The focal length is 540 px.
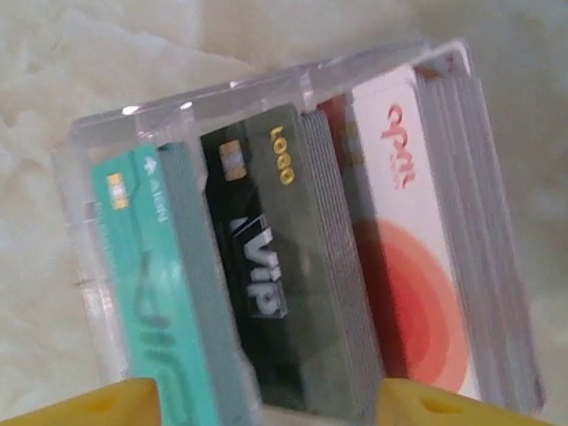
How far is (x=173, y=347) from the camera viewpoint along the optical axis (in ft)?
0.52

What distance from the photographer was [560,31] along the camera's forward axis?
0.22m

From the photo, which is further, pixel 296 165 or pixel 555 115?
pixel 555 115

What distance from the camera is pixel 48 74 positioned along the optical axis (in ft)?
0.62

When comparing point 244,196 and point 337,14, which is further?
point 337,14

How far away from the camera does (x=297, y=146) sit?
142mm

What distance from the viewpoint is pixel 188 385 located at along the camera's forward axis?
0.16m

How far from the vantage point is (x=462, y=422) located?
75 millimetres

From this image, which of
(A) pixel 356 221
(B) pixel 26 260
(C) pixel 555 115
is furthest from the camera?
(C) pixel 555 115

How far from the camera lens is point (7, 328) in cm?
18.9

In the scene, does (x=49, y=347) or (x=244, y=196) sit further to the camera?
(x=49, y=347)

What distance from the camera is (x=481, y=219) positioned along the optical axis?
0.424 feet

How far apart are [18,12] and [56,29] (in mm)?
15

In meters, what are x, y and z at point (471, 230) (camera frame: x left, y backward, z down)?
(-0.045, -0.129, 0.004)

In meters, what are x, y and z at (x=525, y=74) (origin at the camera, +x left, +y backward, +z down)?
(-0.096, -0.215, -0.056)

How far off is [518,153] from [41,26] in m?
0.19

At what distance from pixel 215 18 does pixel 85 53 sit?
5.0cm

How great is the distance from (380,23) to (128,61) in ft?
0.32

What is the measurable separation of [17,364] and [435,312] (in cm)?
14.7

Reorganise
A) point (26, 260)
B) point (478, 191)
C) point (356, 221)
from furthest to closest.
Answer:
point (26, 260), point (356, 221), point (478, 191)

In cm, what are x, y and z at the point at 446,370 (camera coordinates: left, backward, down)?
(-4.0, -13.6, 4.0)

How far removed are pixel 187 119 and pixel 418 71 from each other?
63 millimetres

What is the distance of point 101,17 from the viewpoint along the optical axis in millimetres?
192
